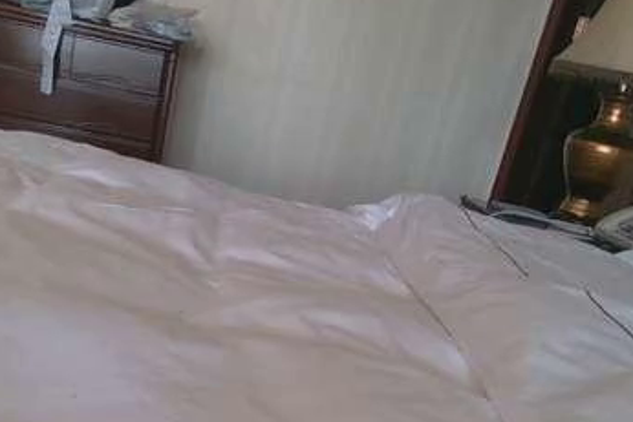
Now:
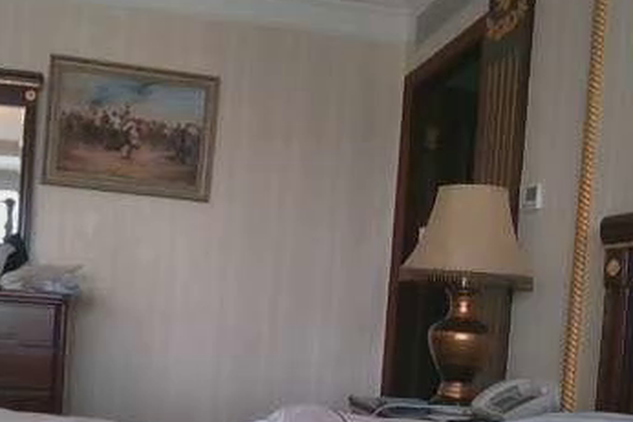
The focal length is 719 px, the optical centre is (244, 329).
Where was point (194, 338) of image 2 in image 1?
[304, 109]
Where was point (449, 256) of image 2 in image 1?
[616, 52]
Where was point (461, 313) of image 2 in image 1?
[611, 122]
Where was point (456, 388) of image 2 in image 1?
[582, 205]
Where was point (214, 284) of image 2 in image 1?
[335, 51]
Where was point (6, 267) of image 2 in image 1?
[117, 1]
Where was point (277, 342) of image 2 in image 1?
[391, 126]
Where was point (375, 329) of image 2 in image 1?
[500, 128]
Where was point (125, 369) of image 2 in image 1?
[227, 132]
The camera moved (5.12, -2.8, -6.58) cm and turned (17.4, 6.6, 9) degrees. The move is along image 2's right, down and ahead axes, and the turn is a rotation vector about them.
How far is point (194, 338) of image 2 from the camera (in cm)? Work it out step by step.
Same point in image 1: (304, 109)
Lens distortion: small
With the camera's turn undone = (304, 109) rotated by (-17.4, -6.6, -9) degrees = (203, 333)
Parallax in x = 203 - 194 = 9 px, too small to triangulate
Depth by eye ≈ 360.6 cm
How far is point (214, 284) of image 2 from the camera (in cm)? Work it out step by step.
Same point in image 1: (335, 51)
Lens distortion: small
With the camera's turn undone = (335, 51) rotated by (-17.4, -6.6, -9) degrees = (223, 279)
Parallax in x = 223 - 214 = 9 px, too small to triangulate
Depth by eye ≈ 361.2 cm
